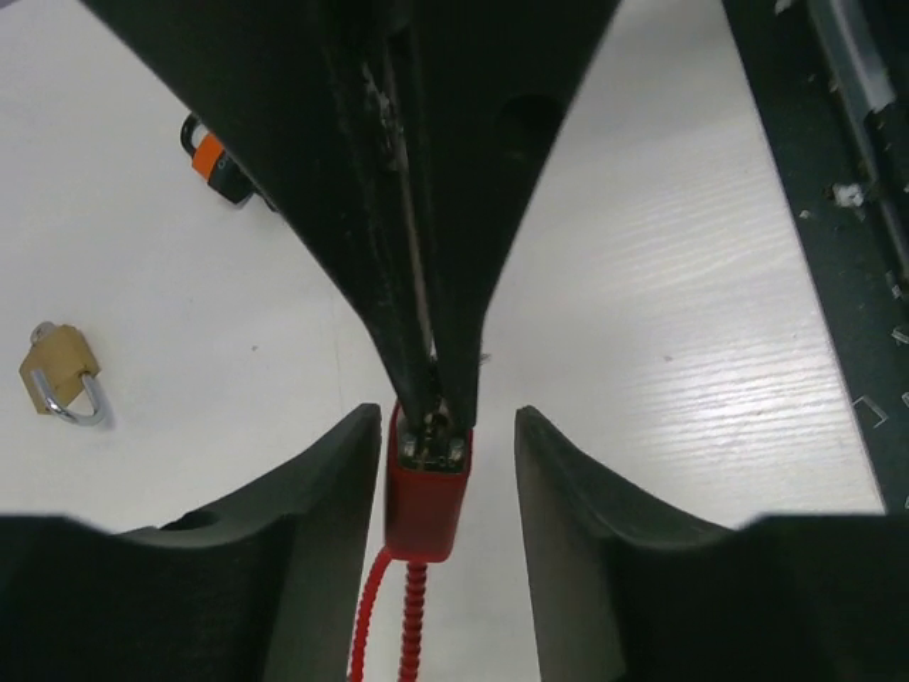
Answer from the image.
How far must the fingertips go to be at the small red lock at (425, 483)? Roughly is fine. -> 4cm
